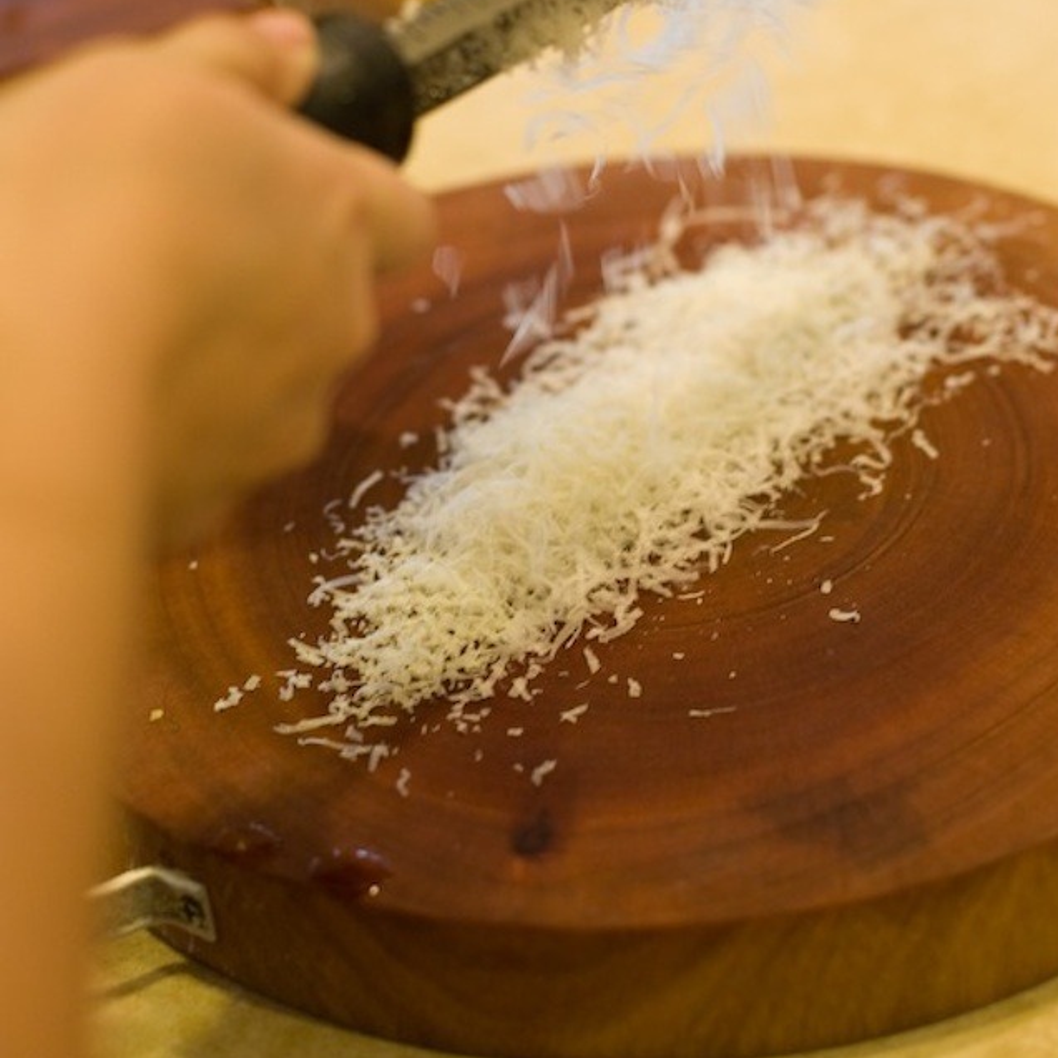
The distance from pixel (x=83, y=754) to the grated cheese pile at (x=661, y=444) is 9.0 in.
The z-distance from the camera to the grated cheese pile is 26.2 in.
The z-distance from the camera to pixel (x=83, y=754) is 18.1 in.
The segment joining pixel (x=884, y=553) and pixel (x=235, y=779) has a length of 5.7 in.
